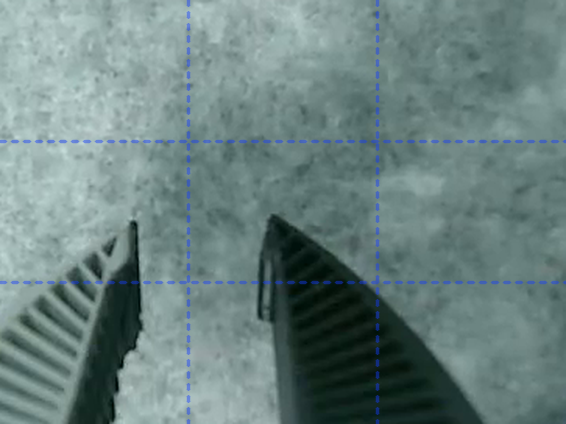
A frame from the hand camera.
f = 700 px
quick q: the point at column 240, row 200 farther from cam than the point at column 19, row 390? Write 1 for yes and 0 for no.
1
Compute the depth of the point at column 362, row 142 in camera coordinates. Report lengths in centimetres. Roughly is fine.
12
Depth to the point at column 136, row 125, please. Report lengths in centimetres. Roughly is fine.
12
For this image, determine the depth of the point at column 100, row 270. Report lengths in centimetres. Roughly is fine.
11
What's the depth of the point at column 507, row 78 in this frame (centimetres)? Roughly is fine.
12
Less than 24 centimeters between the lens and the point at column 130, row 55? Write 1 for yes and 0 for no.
1
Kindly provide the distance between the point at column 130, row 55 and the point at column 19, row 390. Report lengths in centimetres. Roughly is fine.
6
